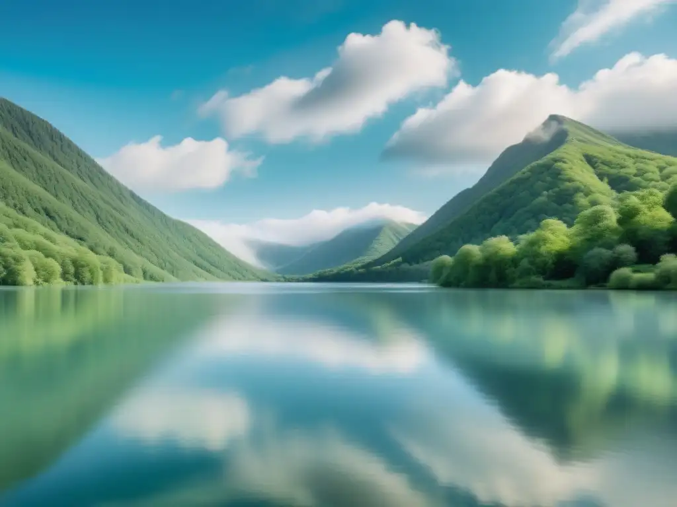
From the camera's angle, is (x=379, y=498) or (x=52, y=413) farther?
(x=52, y=413)

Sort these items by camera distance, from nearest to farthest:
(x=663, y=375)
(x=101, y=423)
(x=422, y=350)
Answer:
(x=101, y=423), (x=663, y=375), (x=422, y=350)

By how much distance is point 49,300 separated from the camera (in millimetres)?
76000

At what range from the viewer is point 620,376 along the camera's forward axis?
20.3m

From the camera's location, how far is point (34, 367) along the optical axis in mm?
21531

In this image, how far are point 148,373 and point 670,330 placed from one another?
31.7 meters

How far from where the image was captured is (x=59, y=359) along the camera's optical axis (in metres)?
23.6

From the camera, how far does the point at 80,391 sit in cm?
1731

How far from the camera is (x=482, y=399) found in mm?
16812

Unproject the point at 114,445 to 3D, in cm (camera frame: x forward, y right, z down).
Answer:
(1188, -482, 414)

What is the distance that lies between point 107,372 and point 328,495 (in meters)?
14.2

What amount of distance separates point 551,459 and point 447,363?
1257 centimetres

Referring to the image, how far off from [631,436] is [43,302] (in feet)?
238

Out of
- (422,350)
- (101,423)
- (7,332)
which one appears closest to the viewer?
(101,423)

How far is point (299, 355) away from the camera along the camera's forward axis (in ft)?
86.5

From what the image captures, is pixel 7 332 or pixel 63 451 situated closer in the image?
pixel 63 451

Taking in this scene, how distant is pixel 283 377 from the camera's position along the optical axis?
21.1 m

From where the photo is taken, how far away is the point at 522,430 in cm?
1329

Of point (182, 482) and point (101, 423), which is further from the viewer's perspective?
point (101, 423)

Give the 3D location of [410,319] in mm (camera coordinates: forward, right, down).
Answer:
(46969, 6150, 5588)

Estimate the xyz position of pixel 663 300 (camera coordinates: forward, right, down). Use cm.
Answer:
(6888, 4048, 581)

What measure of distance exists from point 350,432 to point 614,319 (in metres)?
37.2

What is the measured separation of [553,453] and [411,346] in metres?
17.4
